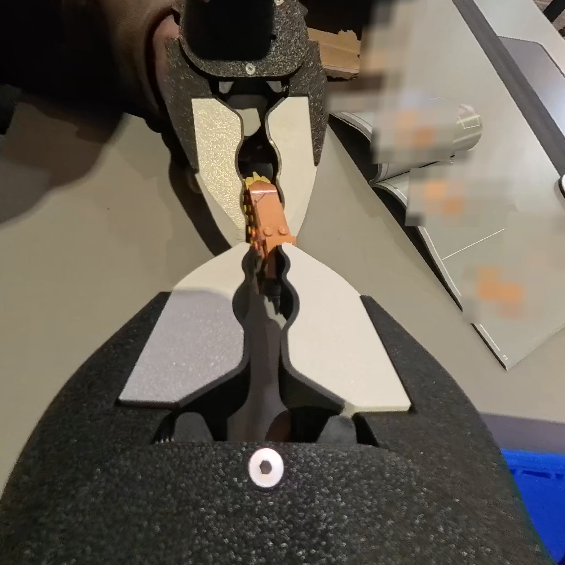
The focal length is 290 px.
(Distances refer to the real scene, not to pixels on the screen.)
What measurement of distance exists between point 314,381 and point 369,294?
7.30 inches

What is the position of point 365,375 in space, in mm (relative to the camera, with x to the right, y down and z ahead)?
(20, 22, 73)

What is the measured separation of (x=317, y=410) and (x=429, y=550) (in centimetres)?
3.0

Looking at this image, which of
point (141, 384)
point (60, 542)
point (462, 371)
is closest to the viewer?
point (60, 542)

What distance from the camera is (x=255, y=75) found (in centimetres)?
15.5

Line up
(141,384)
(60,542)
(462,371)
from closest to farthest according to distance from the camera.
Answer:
(60,542) → (141,384) → (462,371)

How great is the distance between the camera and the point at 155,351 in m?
0.074

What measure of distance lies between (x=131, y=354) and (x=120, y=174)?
21.3 cm

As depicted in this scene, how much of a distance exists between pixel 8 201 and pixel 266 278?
20.7cm

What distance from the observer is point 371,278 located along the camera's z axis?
246 millimetres

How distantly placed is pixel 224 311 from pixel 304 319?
2.4cm

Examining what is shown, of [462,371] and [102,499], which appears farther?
[462,371]

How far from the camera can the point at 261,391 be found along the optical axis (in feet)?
0.643

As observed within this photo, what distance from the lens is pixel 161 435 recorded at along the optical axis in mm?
61

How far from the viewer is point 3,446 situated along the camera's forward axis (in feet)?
0.511

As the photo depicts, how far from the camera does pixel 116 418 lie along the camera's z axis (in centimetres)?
6.0

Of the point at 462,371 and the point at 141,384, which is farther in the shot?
the point at 462,371

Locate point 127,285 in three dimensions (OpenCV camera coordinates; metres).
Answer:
(-0.109, 0.001, 0.200)

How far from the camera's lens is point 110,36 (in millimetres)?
197

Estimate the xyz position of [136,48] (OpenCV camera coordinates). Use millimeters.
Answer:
(-107, -172, 197)

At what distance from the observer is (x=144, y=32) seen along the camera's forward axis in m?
0.190
